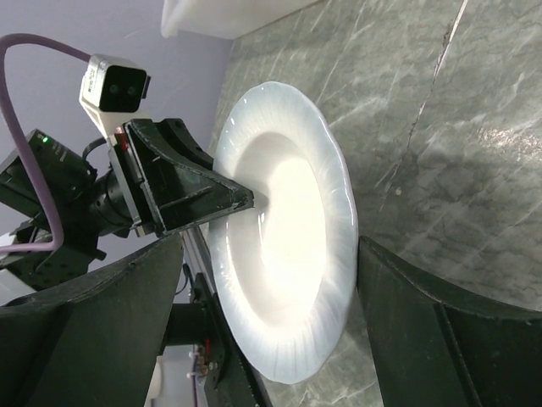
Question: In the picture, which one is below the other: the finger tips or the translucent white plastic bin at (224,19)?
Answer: The finger tips

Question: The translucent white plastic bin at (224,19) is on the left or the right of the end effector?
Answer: Left

